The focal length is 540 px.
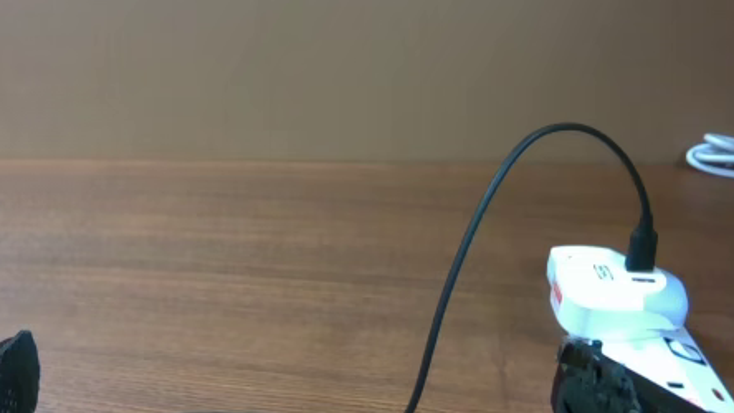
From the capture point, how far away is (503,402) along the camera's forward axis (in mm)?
328

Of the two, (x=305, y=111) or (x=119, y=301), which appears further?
(x=305, y=111)

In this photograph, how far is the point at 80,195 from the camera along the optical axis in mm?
555

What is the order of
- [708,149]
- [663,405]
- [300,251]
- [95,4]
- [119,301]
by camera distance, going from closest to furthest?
[663,405]
[119,301]
[300,251]
[95,4]
[708,149]

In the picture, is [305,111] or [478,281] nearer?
[478,281]

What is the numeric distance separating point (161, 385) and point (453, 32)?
42.6 cm

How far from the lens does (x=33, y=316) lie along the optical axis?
0.38m

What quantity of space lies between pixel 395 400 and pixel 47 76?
1.813 feet

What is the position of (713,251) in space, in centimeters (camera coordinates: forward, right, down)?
(46.6, 27.3, 3.5)

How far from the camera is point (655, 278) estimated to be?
1.128 feet

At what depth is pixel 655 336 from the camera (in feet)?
1.10

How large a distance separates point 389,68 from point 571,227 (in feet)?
0.78

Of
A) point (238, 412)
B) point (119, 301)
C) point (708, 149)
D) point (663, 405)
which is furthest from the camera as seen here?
point (708, 149)

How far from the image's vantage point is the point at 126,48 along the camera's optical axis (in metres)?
0.57

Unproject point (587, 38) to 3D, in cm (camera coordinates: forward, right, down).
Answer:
(55.2, 21.7, -16.7)

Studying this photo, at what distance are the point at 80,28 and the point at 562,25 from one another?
1.707 feet

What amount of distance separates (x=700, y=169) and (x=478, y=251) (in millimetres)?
292

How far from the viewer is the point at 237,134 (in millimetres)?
618

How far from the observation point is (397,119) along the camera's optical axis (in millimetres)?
600

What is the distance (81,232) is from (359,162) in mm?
305

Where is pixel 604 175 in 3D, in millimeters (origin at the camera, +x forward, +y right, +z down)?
(586, 242, -33)

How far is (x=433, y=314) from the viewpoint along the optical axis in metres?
0.39

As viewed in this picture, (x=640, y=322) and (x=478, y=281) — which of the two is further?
(x=478, y=281)
